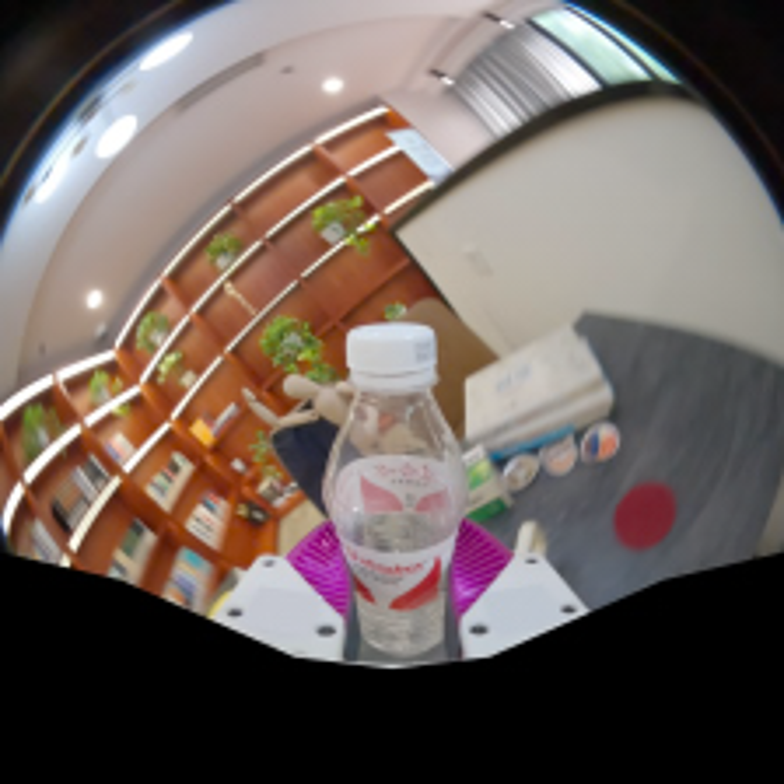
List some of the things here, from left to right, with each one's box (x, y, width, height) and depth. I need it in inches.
1. wooden bookshelf: [0, 108, 441, 487], 83.2 in
2. green potted plant: [136, 312, 36, 42], 73.4 in
3. green potted plant: [158, 350, 38, 38], 81.8 in
4. book: [161, 550, 53, 62], 52.9 in
5. green potted plant: [206, 234, 36, 39], 74.2 in
6. green potted plant: [259, 315, 77, 67], 87.2 in
7. green potted plant: [312, 196, 62, 60], 78.1 in
8. green potted plant: [385, 301, 21, 21], 89.1 in
9. green and white box: [462, 444, 52, 78], 15.0 in
10. small round container: [504, 455, 35, 39], 17.1 in
11. small round container: [539, 434, 39, 42], 15.6 in
12. small round container: [581, 424, 39, 38], 14.0 in

